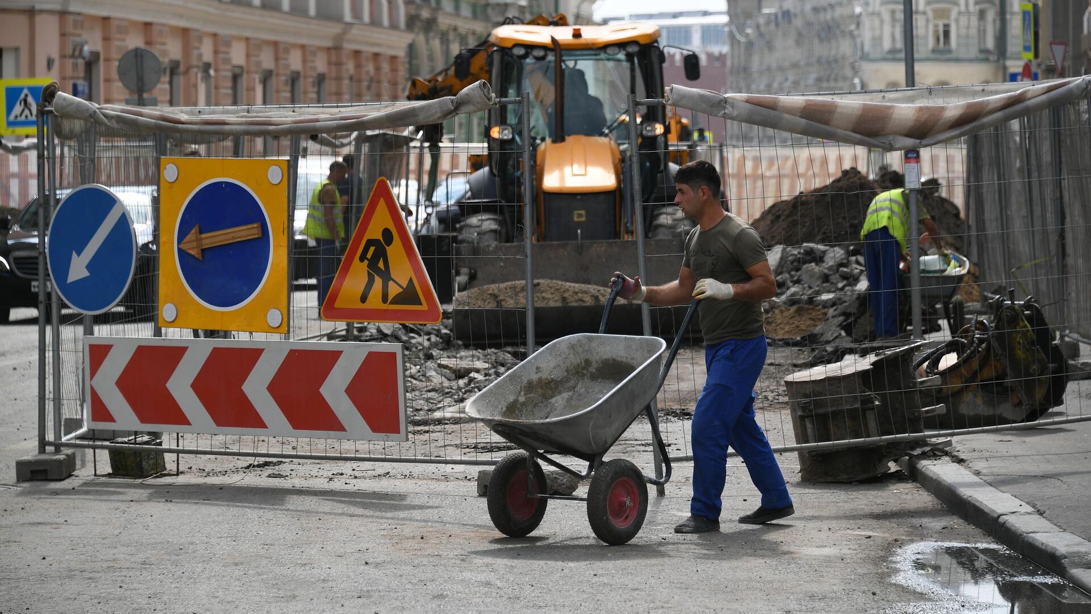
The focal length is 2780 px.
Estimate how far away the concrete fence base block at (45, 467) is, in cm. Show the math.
Edges: (15, 467), (75, 466)
Physical span: about 36.1 cm
Span in the image = sqrt((75 - 15)^2 + (467 - 466)^2) = 60 px
Depth = focal length * physical span / span in the image = 2780 * 36.1 / 60 = 1672.6 cm
